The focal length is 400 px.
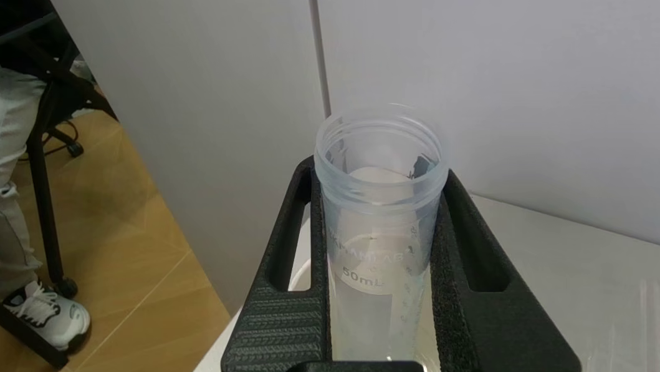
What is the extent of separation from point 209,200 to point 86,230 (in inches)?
42.59

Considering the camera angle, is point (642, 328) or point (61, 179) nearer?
point (642, 328)

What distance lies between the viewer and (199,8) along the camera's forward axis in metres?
0.361

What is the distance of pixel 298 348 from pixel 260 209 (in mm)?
524

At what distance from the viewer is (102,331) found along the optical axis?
1.170 m

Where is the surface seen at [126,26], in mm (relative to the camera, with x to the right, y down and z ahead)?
(-228, -179, 451)

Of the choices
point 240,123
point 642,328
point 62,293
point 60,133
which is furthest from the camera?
point 60,133

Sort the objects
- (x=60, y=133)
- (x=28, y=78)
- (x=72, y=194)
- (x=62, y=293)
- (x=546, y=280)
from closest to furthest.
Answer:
(x=546, y=280)
(x=28, y=78)
(x=62, y=293)
(x=72, y=194)
(x=60, y=133)

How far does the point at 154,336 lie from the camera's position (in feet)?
3.720

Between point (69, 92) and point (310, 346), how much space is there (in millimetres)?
1367

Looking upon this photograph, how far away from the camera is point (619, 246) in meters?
0.258

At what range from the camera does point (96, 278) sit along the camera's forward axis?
131.8cm

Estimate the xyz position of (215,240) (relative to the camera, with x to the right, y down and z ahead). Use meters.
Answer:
(-0.220, 0.105, 0.780)

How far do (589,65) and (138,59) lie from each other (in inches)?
18.78

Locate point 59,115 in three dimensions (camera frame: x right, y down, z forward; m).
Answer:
(-0.784, -0.205, 1.170)

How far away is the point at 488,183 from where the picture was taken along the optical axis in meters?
0.305

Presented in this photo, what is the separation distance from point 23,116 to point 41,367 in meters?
0.680

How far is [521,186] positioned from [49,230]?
1342 millimetres

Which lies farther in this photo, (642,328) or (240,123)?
(240,123)

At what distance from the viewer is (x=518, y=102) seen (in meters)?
0.250

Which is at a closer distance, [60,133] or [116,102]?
[116,102]

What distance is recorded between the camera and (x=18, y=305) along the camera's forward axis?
108.2 centimetres

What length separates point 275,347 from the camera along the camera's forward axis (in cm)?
6.9
